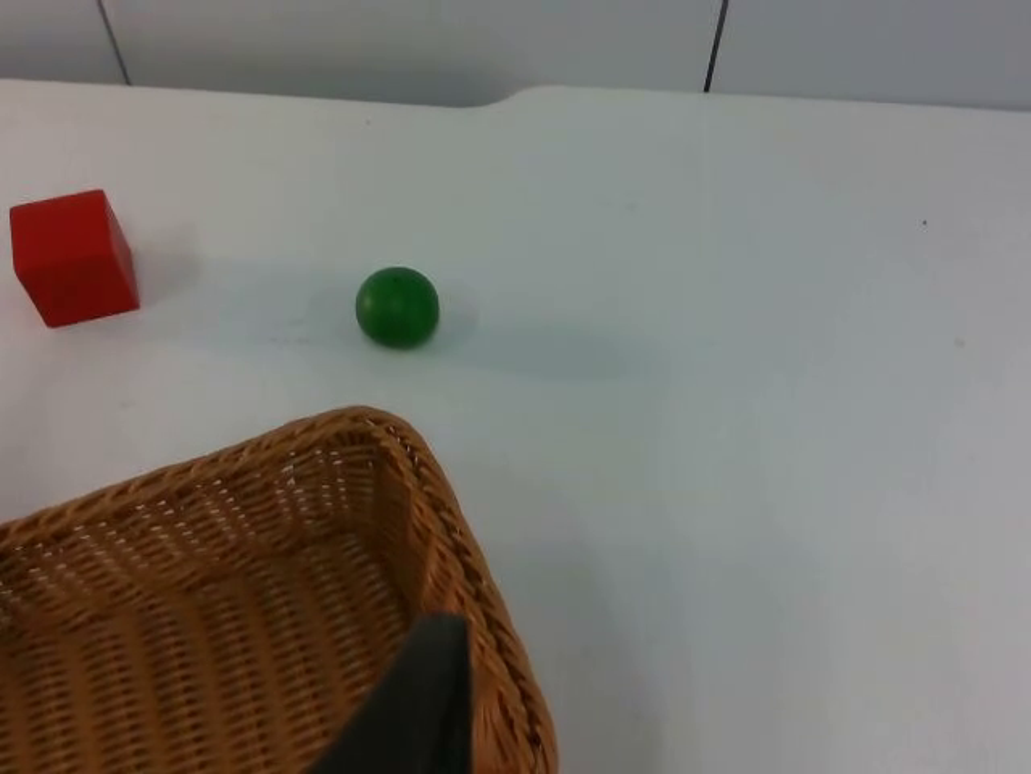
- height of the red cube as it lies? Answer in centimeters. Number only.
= 5.0
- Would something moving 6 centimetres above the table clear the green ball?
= Yes
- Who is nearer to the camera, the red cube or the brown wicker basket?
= brown wicker basket
